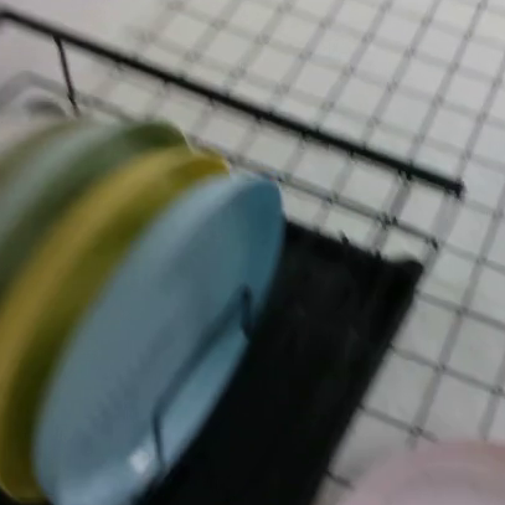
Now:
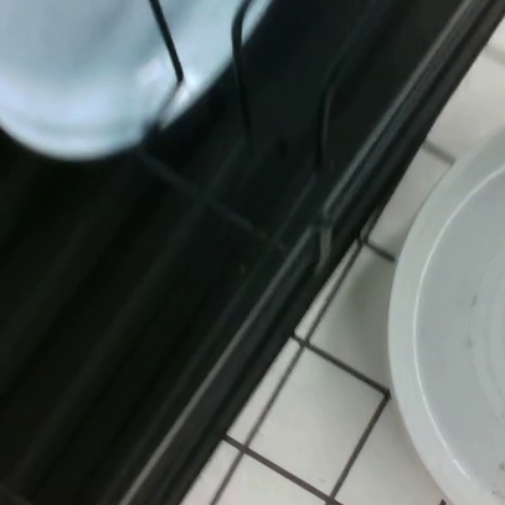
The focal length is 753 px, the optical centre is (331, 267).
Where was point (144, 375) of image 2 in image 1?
out of view
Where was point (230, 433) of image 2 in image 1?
out of view
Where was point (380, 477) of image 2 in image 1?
out of view
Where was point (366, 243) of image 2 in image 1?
out of view
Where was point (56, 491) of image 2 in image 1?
out of view
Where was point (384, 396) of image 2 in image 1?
out of view
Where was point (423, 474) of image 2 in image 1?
out of view
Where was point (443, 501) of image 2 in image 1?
out of view
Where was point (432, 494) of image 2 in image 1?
out of view
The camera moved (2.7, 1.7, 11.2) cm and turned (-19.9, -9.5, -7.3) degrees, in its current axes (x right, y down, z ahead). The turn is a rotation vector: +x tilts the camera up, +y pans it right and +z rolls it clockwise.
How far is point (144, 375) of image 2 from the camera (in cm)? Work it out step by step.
Same point in image 1: out of view, so can't triangulate
Depth ≈ 30.9 cm
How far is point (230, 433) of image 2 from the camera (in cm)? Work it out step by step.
Same point in image 1: out of view, so can't triangulate
Depth ≈ 31.1 cm
